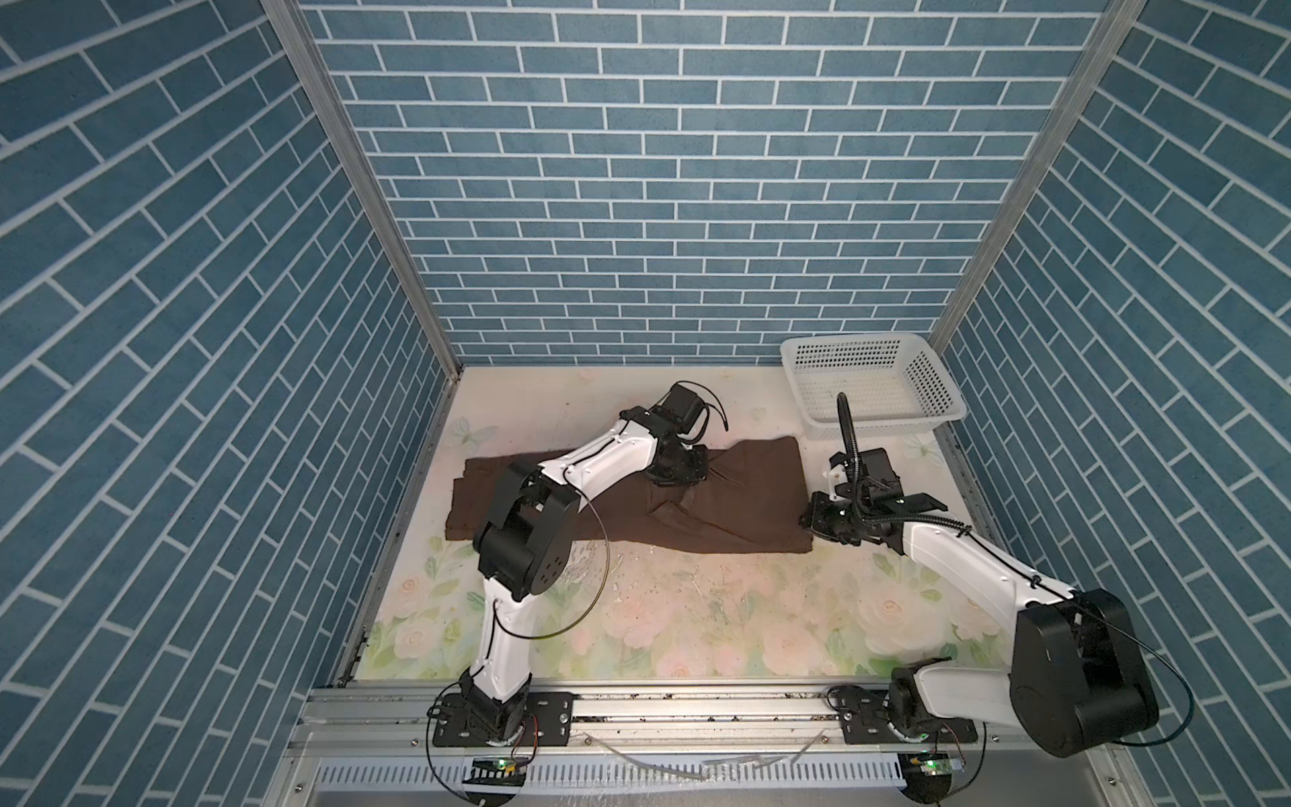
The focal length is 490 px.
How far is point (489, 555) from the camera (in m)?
0.547
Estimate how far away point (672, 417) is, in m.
0.770
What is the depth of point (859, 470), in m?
0.722
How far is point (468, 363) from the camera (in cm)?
126.3
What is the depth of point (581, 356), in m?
1.252
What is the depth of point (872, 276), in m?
1.073
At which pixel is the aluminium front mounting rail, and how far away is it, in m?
(389, 719), 0.766 m
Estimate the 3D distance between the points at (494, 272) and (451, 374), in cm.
34.3
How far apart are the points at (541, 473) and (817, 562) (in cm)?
59.4
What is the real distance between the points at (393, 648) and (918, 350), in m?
1.218
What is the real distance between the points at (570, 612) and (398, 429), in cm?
53.4
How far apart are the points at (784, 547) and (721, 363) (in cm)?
51.7
